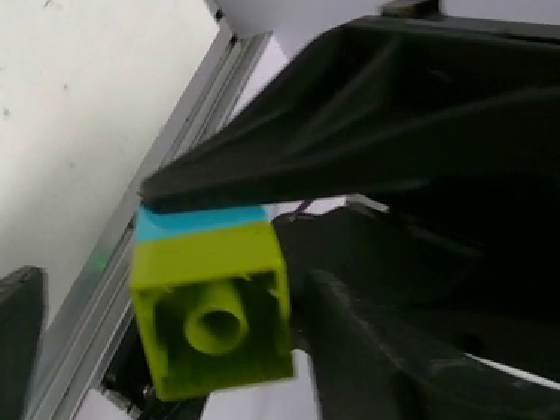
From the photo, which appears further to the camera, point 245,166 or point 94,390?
point 94,390

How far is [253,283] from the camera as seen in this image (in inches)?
4.95

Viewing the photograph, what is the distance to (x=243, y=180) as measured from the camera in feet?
0.466

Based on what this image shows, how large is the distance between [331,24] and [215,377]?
0.512 meters

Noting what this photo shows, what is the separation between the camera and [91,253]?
0.386 m

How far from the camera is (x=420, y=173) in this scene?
0.454ft

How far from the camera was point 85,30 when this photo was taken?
39.4cm

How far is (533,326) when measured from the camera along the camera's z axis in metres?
0.153

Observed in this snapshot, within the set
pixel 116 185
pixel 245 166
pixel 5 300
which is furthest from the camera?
pixel 116 185

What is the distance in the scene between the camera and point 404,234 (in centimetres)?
18.7

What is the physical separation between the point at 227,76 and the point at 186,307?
449mm

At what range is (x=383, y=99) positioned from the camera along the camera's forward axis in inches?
6.34

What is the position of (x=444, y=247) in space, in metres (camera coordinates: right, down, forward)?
(0.047, 0.011, 0.179)

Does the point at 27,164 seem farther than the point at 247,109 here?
Yes

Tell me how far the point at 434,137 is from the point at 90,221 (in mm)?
301

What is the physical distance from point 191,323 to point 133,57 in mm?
355

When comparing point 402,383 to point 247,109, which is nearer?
point 402,383

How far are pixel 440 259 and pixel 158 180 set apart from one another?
0.083 m

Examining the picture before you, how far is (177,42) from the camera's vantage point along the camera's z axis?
1.583 ft

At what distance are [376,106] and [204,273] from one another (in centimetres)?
7.0

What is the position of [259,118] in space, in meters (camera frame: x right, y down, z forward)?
(-0.006, -0.025, 0.164)

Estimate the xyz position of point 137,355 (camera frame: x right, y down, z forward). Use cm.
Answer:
(-10.2, 10.4, 41.0)

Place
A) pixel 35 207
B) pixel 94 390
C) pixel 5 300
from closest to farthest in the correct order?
pixel 5 300
pixel 35 207
pixel 94 390
